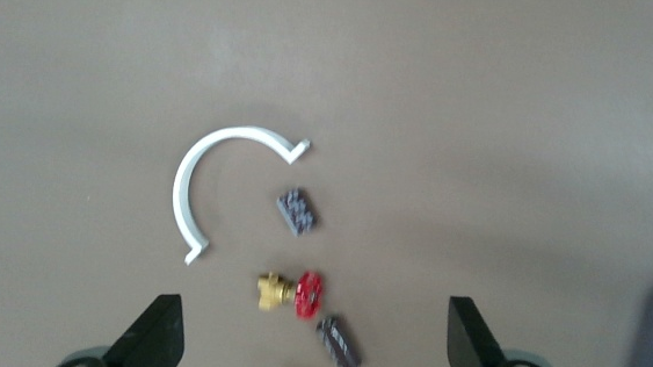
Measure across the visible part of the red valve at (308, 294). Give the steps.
Actual size ≈ 5.0 cm
Edge pixels: (308, 272), (308, 318)
Size in the image = 318 − 272 = 46 px
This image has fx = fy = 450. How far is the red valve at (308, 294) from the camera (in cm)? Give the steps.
Distance = focal length × actual size ÷ size in the image = 450 × 5.0 ÷ 46 = 48.9 cm
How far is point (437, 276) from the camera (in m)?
0.52
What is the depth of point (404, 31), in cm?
49.9
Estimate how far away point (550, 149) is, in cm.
49.2
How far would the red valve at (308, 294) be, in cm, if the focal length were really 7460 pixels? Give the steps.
Distance = focal length × actual size ÷ size in the image = 7460 × 5.0 ÷ 46 = 810.9 cm
